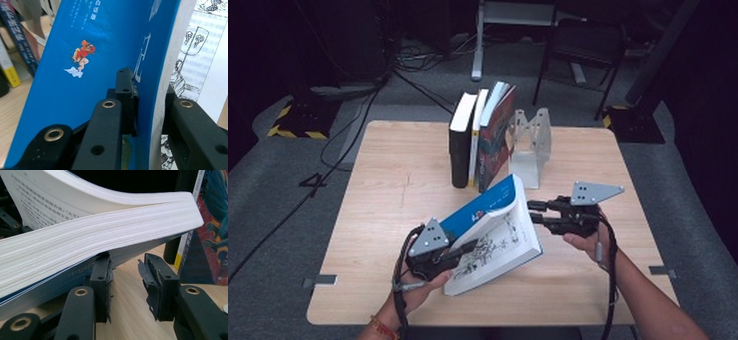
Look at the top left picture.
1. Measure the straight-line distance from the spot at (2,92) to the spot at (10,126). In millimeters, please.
68 millimeters
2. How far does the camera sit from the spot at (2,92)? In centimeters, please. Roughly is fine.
26 centimeters
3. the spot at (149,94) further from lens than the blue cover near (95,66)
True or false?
False
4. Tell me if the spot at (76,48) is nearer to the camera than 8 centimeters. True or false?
False
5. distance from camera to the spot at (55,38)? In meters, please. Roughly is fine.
0.16 meters
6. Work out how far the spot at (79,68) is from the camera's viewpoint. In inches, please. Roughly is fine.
6 inches
